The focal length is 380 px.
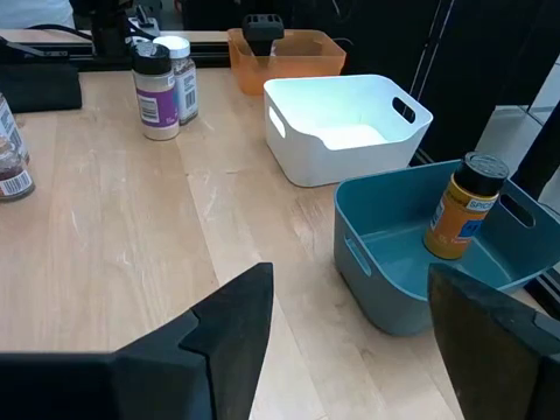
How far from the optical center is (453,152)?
77.05 inches

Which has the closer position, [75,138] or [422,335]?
[422,335]

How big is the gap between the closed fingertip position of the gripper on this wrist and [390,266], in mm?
294

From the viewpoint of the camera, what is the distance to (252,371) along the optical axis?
0.278ft

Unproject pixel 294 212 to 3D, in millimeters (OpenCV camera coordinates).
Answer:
(18, 3, 435)

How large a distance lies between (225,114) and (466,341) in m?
0.546

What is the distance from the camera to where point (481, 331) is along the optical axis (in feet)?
0.235

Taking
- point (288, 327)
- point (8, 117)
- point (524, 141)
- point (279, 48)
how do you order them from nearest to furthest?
1. point (288, 327)
2. point (8, 117)
3. point (279, 48)
4. point (524, 141)

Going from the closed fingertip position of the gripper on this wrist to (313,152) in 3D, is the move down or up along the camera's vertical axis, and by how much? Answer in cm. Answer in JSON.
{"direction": "up", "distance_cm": 8.4}

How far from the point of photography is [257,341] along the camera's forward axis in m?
0.088

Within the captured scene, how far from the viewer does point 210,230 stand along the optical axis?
405 millimetres

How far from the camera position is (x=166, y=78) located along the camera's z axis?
0.469m

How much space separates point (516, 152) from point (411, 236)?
7.427 feet

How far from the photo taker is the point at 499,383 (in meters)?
0.066

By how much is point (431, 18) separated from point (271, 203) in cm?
133.4

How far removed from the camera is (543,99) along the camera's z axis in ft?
8.964

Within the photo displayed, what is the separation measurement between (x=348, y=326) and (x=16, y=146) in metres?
0.380

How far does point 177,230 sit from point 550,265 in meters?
0.358

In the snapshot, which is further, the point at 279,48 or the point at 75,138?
the point at 279,48

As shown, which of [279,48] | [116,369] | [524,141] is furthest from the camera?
[524,141]

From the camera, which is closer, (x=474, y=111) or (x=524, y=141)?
(x=474, y=111)

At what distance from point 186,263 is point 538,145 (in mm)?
1625

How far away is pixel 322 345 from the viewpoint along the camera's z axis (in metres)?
0.317

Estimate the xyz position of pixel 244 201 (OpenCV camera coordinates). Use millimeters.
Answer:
(-40, -10, 441)

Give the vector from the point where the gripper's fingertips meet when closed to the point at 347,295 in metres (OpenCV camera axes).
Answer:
(0.043, 0.062, 0.248)

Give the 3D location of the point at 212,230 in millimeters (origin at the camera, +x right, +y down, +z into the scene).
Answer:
(-69, 21, 405)

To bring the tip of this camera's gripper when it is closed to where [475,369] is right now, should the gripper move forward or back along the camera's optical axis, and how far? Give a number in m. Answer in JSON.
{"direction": "back", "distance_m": 0.033}
